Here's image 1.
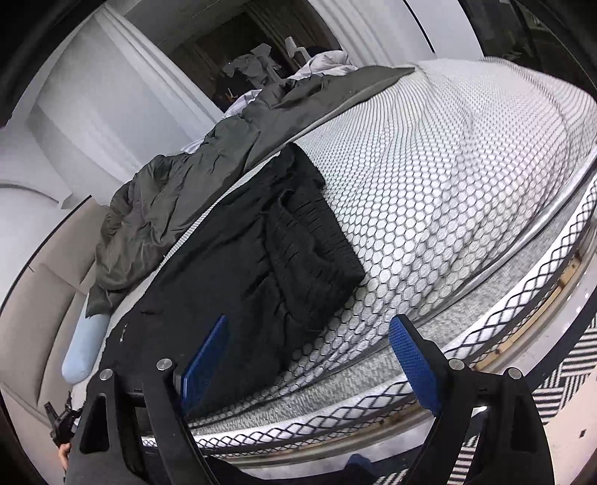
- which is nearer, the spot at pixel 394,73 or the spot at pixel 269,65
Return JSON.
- {"value": "spot at pixel 394,73"}
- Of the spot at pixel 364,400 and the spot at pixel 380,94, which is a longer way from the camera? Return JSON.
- {"value": "spot at pixel 380,94"}
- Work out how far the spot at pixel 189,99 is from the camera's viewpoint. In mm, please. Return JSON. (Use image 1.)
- {"value_mm": 1538}
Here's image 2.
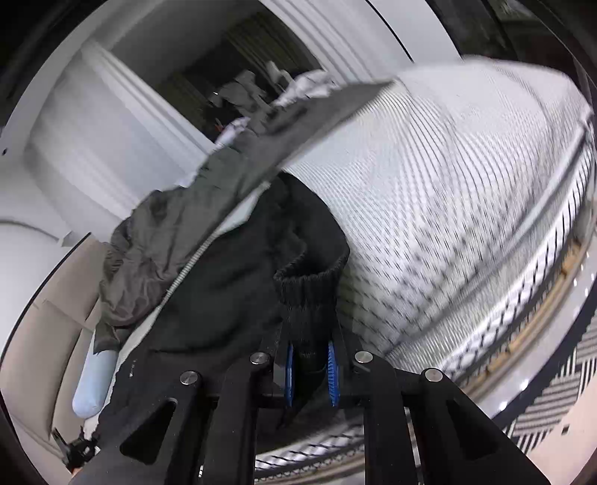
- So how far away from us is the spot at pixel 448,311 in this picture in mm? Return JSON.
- {"value_mm": 137}
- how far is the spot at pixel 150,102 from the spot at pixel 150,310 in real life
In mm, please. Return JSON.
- {"value_mm": 1929}
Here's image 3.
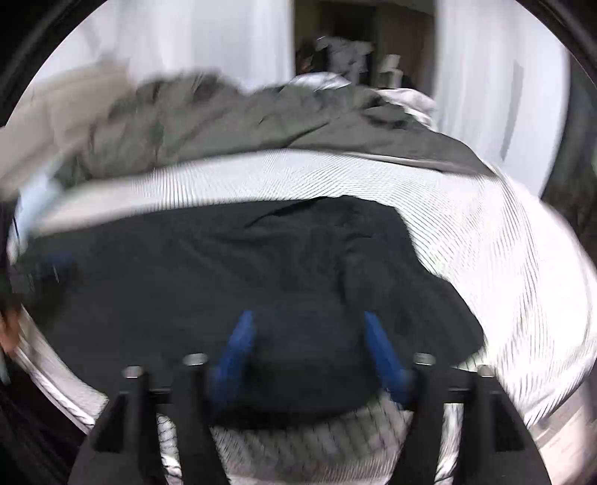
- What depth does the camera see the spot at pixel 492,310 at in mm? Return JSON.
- {"value_mm": 177}
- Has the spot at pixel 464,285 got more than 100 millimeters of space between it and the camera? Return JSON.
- {"value": true}
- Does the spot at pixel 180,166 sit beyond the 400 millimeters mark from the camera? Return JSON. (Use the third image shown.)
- {"value": true}
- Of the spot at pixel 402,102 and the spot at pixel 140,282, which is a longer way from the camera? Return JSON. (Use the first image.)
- {"value": "spot at pixel 140,282"}
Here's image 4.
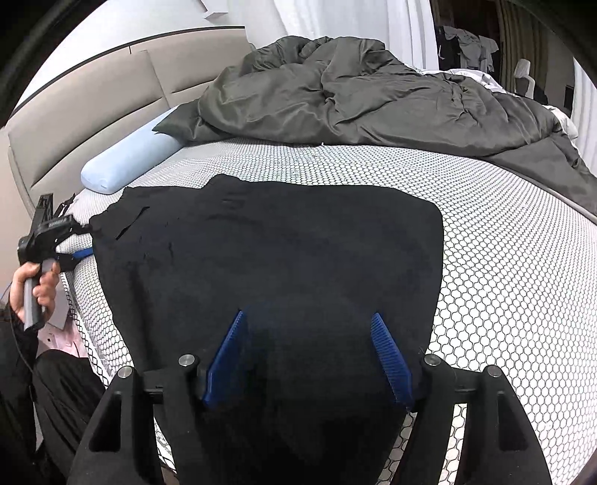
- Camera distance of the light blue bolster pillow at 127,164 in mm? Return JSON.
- {"value_mm": 595}
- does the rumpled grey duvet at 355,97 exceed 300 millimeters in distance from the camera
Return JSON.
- {"value": true}
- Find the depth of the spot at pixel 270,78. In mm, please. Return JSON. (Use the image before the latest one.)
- {"value_mm": 1553}
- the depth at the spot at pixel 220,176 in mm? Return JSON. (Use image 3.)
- {"value_mm": 495}
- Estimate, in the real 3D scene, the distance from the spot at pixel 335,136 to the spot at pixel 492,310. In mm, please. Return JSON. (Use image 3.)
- {"value_mm": 608}
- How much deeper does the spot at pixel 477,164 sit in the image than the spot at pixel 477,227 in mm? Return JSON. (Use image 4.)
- {"value_mm": 153}
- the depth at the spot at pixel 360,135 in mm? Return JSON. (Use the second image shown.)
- {"value_mm": 401}
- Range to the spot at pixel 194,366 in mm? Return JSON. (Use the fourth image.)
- {"value_mm": 71}
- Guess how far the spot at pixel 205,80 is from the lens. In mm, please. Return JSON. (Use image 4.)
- {"value_mm": 1349}
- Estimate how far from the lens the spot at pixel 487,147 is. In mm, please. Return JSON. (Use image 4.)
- {"value_mm": 394}
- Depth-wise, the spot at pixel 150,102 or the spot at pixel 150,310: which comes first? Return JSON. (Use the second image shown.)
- {"value": "spot at pixel 150,310"}
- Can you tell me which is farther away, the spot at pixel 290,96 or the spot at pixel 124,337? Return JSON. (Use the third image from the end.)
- {"value": "spot at pixel 290,96"}
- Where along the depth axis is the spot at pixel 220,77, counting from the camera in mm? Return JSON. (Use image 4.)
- {"value_mm": 662}
